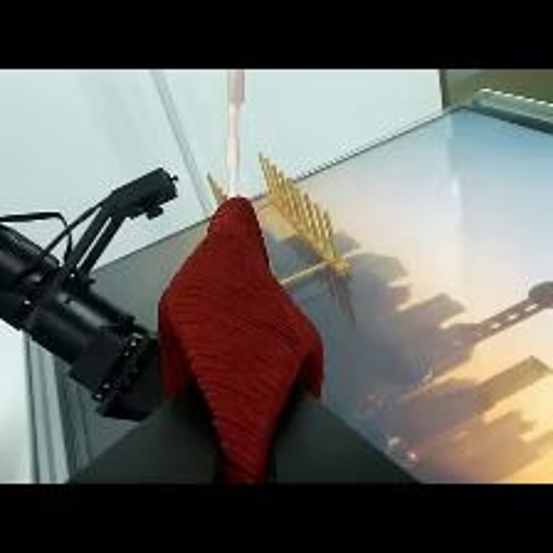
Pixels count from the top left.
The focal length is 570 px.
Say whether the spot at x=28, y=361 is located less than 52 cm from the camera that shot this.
No.
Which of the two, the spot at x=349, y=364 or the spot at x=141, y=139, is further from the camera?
The spot at x=141, y=139.
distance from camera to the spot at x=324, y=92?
126.2 cm.
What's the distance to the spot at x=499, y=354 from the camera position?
65.1 cm.
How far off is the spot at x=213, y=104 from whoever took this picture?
119.1 cm.
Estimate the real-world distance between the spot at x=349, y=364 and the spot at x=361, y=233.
33.3 cm.
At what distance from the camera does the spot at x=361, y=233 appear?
96.9 cm.
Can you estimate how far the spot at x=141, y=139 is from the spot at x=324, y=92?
42.1 cm.
